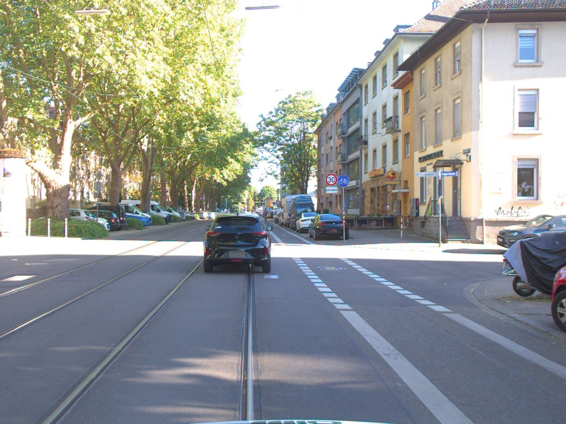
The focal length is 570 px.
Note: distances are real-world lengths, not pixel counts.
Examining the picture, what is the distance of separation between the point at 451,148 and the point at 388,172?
12.6 metres

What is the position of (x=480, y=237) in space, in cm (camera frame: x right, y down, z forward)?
(881, 110, 2580)

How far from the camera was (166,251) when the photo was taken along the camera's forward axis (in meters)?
21.8

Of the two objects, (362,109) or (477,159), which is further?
(362,109)

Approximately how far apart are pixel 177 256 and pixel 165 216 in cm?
4258

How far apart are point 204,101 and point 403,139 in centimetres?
1437

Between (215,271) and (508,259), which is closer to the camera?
(508,259)

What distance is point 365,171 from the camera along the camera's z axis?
54.6 metres

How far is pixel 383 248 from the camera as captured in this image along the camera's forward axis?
83.1ft

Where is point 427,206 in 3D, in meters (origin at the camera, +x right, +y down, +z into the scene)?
(8.23, -0.29, 32.89)

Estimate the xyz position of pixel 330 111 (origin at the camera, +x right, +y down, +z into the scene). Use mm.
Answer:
(6511, -13078, 78046)

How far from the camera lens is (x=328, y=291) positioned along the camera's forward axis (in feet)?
37.6

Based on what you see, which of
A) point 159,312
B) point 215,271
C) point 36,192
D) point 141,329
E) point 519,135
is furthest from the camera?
point 36,192

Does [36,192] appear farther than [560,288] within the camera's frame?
Yes

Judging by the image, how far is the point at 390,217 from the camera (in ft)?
145

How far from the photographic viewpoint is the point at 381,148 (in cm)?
4765

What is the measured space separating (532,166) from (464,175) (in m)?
2.95

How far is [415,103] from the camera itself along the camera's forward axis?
115 feet

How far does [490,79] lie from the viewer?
86.1 feet

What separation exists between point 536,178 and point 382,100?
73.9 feet

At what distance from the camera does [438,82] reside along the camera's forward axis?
31.2m

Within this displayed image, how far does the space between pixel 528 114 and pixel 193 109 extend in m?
21.9

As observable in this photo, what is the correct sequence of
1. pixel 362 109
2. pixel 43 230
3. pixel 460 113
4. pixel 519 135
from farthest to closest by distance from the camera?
pixel 362 109, pixel 43 230, pixel 460 113, pixel 519 135
